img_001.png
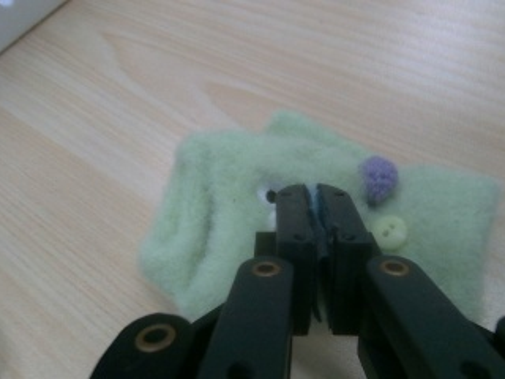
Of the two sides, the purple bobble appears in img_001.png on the right.
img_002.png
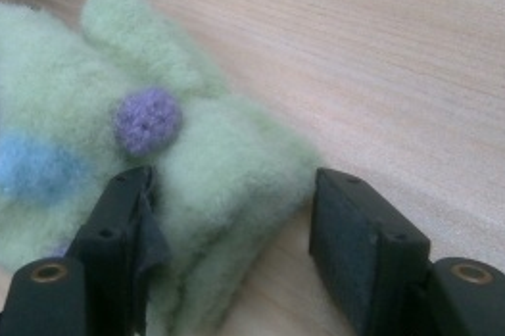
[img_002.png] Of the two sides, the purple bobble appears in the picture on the left.
